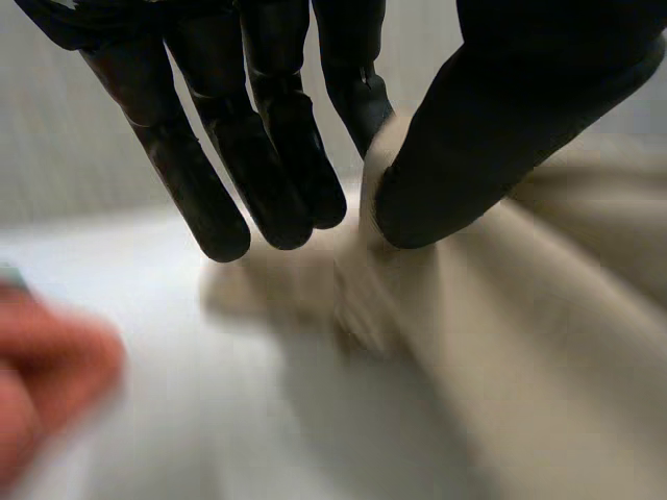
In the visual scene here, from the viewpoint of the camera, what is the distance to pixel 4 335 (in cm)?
23.4

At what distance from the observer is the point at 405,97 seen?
73.8 cm

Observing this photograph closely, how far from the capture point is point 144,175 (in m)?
0.616

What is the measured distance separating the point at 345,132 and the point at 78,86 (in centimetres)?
40.3

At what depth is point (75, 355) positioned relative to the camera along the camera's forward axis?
25.0cm

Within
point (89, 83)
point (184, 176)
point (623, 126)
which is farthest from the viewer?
point (623, 126)

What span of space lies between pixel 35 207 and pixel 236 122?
0.595 meters

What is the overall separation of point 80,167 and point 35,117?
0.079m

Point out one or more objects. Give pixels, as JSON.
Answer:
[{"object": "beige cloth", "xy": [500, 314]}]

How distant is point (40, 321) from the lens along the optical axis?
256 millimetres

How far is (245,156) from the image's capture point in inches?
5.09

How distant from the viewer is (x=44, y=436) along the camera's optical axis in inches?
8.43

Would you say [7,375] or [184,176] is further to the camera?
[7,375]

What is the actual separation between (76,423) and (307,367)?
14.4cm

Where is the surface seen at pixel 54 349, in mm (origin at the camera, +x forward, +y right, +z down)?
(245, -169, 58)

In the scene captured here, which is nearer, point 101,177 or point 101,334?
point 101,334

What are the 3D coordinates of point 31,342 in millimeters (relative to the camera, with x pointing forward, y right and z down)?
(240, -179, 53)

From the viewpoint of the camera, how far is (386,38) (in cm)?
68.3
